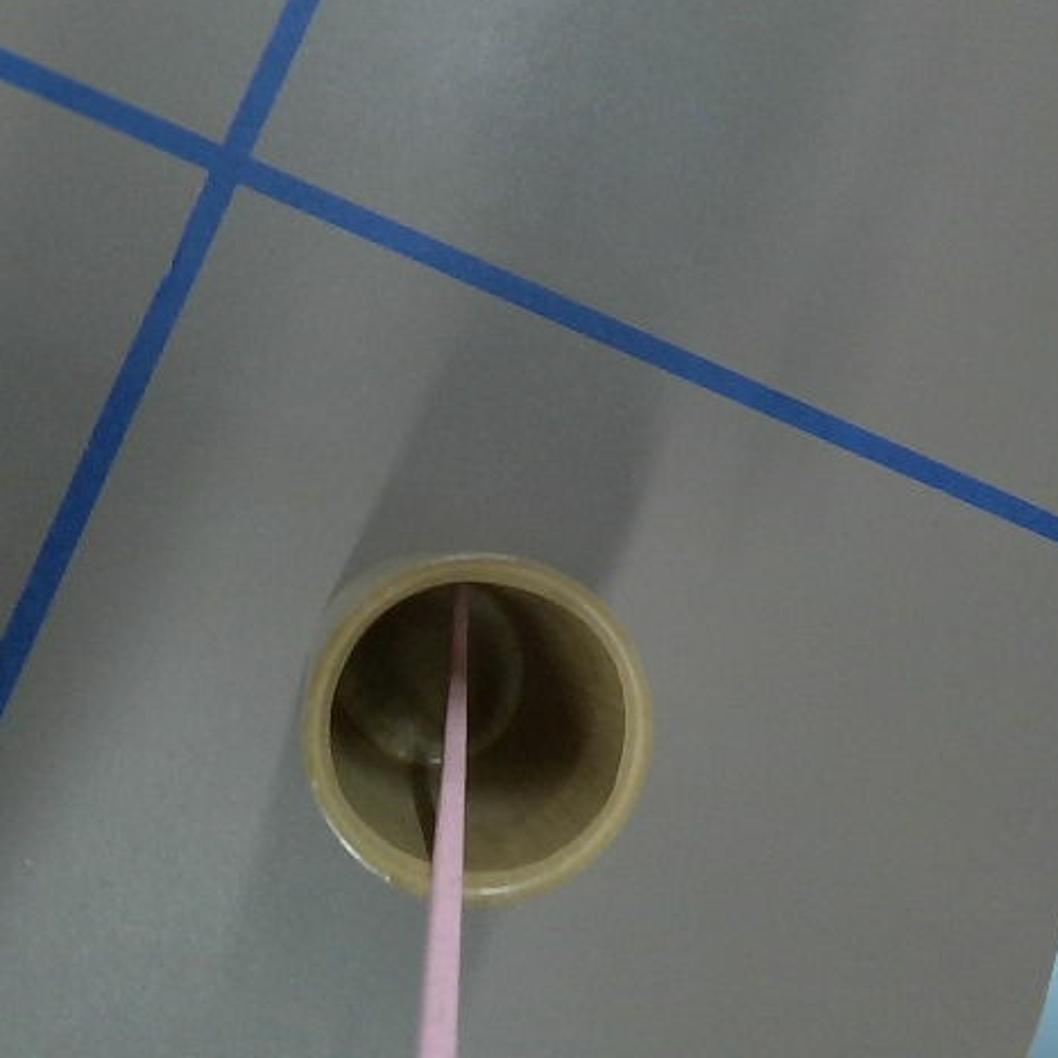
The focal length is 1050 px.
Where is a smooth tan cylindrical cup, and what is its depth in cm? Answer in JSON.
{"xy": [560, 796], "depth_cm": 28.0}
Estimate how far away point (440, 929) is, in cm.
20.4
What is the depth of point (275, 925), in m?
0.358
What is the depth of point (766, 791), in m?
0.388
